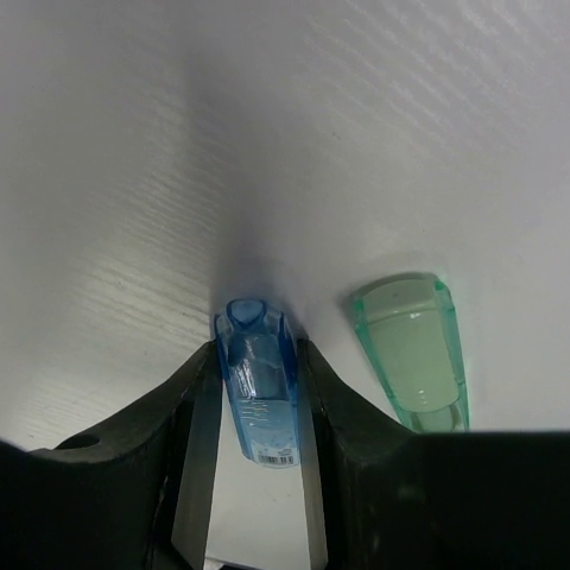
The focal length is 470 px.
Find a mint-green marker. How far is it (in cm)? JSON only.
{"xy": [405, 325], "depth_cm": 12.9}
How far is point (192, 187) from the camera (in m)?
0.114
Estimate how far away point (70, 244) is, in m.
0.128
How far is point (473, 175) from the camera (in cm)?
10.8
